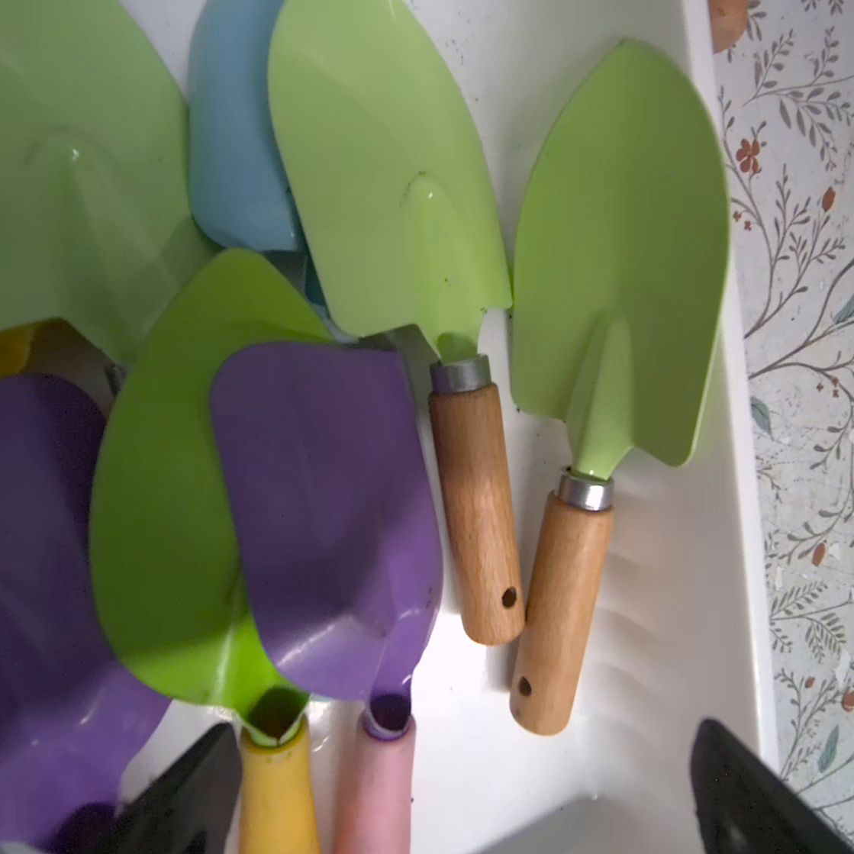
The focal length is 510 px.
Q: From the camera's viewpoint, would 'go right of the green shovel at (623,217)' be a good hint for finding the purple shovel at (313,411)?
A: No.
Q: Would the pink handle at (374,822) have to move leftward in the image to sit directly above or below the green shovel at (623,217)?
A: No.
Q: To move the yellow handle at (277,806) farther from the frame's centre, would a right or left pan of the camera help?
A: Right.
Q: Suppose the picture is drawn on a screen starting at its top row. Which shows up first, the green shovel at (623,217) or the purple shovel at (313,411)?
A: The green shovel.
